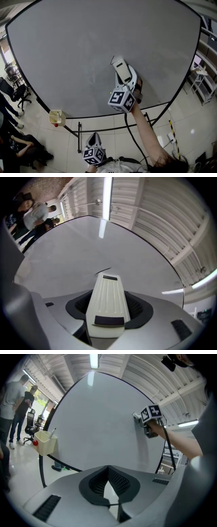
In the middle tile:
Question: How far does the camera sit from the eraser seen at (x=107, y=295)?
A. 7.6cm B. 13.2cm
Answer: A. 7.6cm

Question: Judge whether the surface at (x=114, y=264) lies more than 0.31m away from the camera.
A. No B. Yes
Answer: A. No

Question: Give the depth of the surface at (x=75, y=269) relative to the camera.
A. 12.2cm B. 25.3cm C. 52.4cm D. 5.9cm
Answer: A. 12.2cm

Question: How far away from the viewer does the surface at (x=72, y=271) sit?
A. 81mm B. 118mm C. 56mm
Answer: B. 118mm

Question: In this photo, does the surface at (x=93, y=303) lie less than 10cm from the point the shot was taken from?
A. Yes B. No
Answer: A. Yes

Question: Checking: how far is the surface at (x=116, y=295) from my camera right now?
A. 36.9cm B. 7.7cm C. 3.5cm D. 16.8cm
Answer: B. 7.7cm

